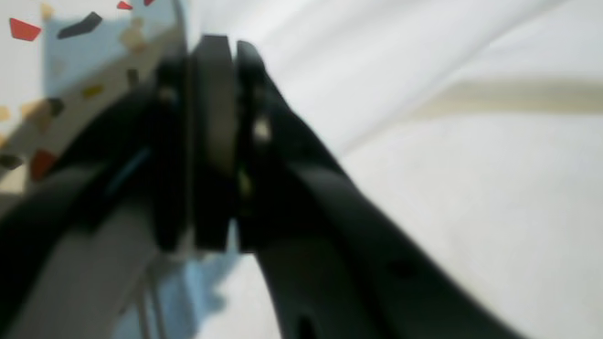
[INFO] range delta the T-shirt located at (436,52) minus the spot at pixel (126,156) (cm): 11.6
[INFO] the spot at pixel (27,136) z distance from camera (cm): 19.0
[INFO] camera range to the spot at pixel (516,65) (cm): 20.4
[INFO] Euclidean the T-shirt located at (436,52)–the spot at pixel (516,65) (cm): 3.2
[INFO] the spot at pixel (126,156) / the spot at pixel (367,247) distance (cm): 4.1
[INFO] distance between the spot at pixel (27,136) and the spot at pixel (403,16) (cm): 15.8
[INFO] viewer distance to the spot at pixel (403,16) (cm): 19.3
